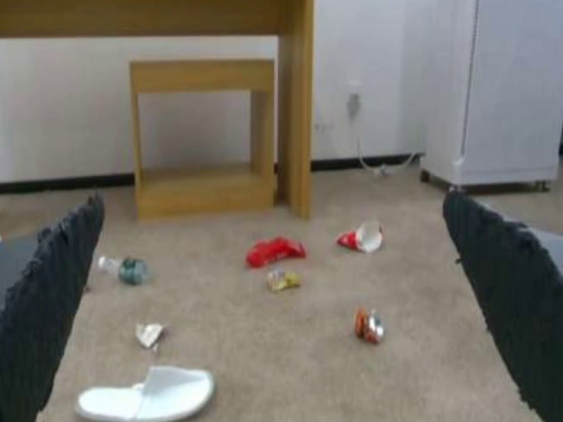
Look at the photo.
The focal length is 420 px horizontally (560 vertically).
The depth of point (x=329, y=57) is 2.29 metres.
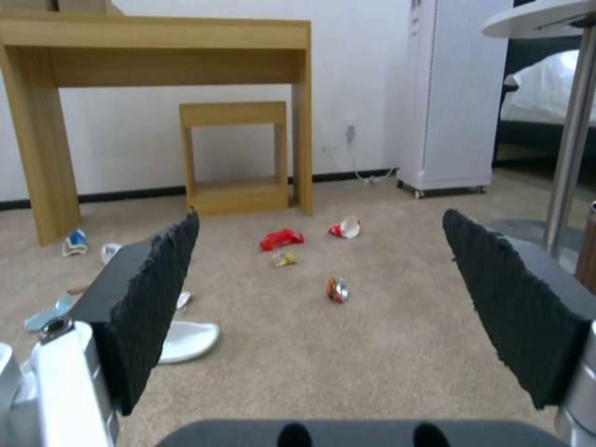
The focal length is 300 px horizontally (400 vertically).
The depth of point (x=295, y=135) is 1.85 metres.
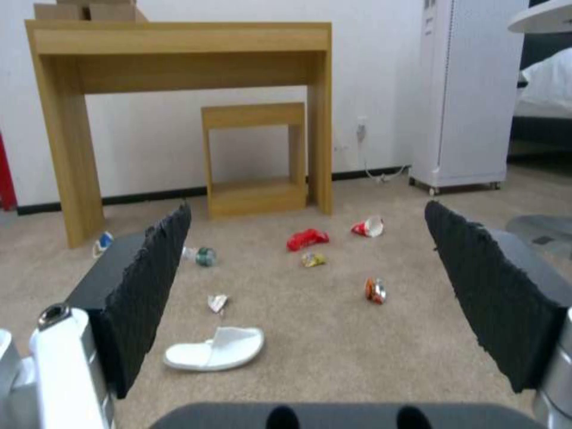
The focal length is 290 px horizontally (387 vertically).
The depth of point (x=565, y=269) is 1.08 metres.
